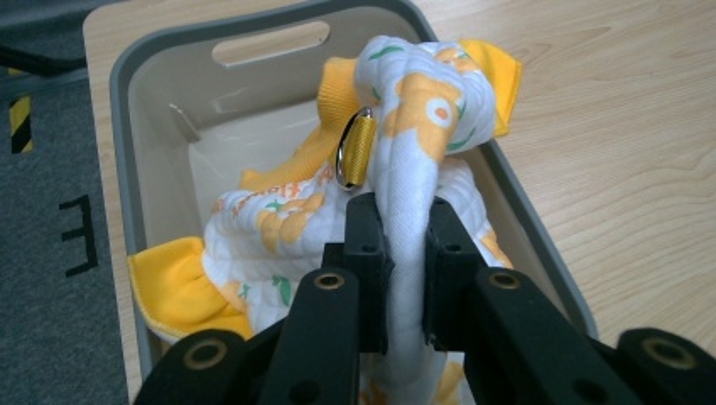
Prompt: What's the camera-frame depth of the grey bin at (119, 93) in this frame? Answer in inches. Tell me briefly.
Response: Maybe 8.1in.

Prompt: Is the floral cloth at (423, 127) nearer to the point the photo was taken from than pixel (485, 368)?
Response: No.

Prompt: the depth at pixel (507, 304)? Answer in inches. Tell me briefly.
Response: About 2.5in.

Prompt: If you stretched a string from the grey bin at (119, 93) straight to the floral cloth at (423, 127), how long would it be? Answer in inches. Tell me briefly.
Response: They're about 7.7in apart.

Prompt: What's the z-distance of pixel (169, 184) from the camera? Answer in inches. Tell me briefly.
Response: Approximately 9.2in.

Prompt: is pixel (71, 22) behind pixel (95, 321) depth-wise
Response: Yes.

